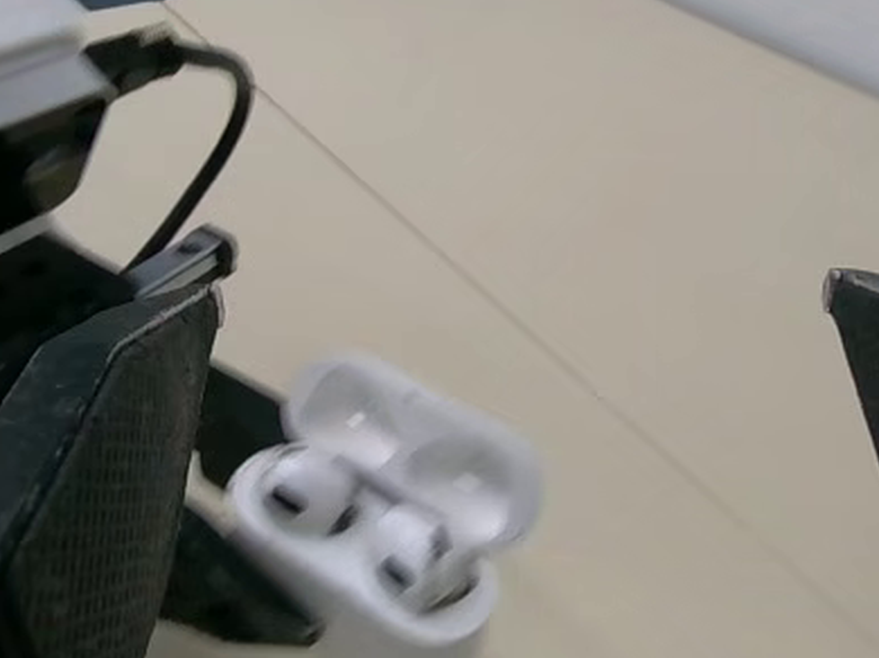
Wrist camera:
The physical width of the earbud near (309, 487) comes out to 2.0 cm.
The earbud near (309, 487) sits 17.9 cm from the camera.
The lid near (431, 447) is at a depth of 18.7 cm.
